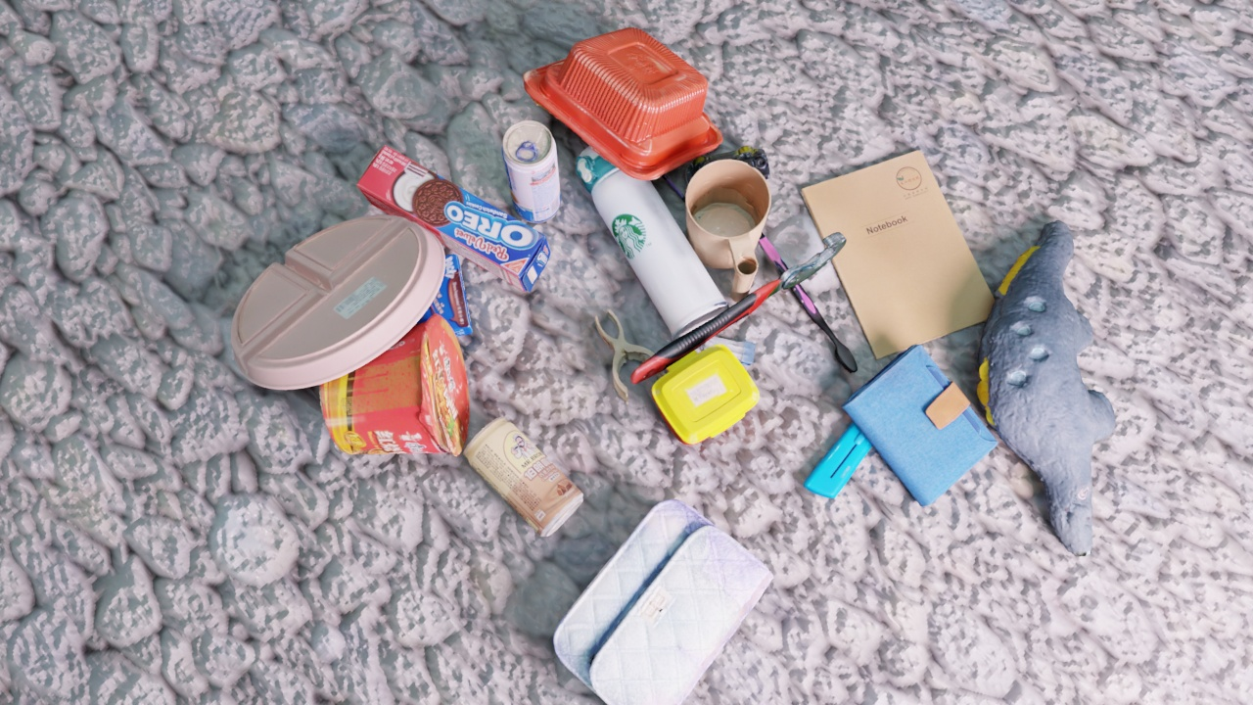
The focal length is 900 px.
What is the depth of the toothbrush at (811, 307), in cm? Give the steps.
Edges: (760, 239), (854, 371)
Physical size parallel to the image plane ≈ 17.4 cm
Apparent size = √((854 − 760)² + (371 − 239)²) = 162 px
Distance = focal length × physical size ÷ apparent size = 900 × 17.4 ÷ 162 = 96.7 cm
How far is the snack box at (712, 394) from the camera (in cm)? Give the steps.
Edges: (665, 419), (745, 367)
Physical size parallel to the image plane ≈ 9.5 cm
Apparent size = √((745 − 665)² + (419 − 367)²) = 95 px
Distance = focal length × physical size ÷ apparent size = 900 × 9.5 ÷ 95 = 90.0 cm
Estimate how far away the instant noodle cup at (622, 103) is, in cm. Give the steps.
Edges: (574, 45), (705, 153)
Physical size parallel to the image plane ≈ 18.0 cm
Apparent size = √((705 − 574)² + (153 − 45)²) = 170 px
Distance = focal length × physical size ÷ apparent size = 900 × 18.0 ÷ 170 = 95.3 cm
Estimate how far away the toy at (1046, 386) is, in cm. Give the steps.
Edges: (1016, 261), (1086, 554)
Physical size parallel to the image plane ≈ 30.5 cm
Apparent size = √((1086 − 1016)² + (554 − 261)²) = 301 px
Distance = focal length × physical size ÷ apparent size = 900 × 30.5 ÷ 301 = 91.2 cm
